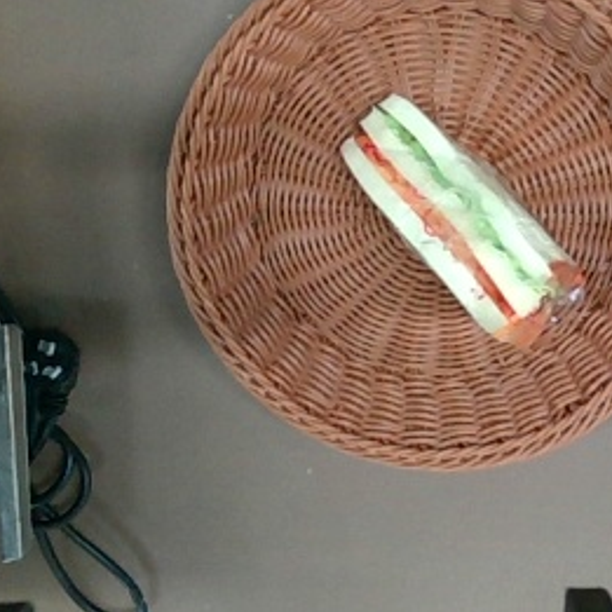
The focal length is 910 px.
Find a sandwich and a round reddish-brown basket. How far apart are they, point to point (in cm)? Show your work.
Sandwich: pixel (463, 219), depth ~ 44.4 cm
Round reddish-brown basket: pixel (280, 303), depth ~ 54.5 cm
Difference in the image plane ~ 11.4 cm
Depth difference = 54.5 - 44.4 = 10.1 cm
Distance = sqrt(difference in the image plane**2 + depth difference**2) = sqrt(11.4**2 + 10.1**2) = 15.2 cm
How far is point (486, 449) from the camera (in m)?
0.525
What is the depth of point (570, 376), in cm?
52.9
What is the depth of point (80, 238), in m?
0.558
